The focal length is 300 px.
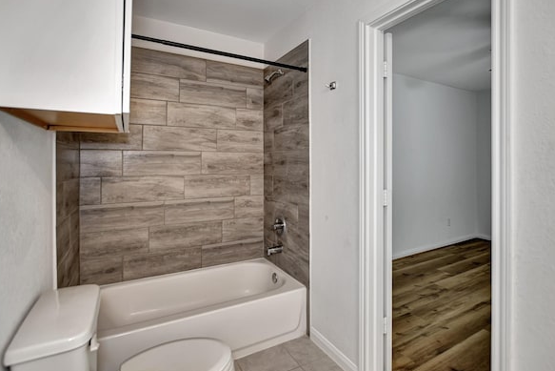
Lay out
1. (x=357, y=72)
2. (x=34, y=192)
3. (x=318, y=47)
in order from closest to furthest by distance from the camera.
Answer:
(x=34, y=192) < (x=357, y=72) < (x=318, y=47)

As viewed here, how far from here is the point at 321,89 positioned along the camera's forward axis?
6.91ft

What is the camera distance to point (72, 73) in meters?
0.92

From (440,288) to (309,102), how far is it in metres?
2.42

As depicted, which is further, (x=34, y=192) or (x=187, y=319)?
(x=187, y=319)

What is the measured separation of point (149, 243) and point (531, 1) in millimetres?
2782

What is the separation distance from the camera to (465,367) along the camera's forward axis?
189 centimetres

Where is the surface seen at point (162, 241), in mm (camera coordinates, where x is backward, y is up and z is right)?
(-2636, -494, -1014)

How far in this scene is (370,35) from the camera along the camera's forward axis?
168 cm

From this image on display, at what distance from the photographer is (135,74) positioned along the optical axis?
8.10 ft

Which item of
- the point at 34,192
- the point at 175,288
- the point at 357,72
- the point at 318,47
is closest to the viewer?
the point at 34,192

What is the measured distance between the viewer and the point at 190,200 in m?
2.73

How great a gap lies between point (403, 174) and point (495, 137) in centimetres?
317

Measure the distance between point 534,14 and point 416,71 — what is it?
124 inches

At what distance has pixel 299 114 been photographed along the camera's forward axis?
7.80 feet

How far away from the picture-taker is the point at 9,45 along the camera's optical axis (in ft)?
2.88

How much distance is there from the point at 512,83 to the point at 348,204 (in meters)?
1.04

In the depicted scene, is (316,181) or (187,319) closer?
(187,319)

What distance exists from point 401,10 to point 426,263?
333 cm

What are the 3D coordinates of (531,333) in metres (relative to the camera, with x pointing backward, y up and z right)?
(-1.04, -0.52, 0.90)

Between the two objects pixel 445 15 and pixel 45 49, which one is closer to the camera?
pixel 45 49

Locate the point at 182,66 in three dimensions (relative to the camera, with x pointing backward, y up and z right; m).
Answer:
(-2.63, 1.05, -0.84)

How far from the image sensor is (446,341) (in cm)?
217
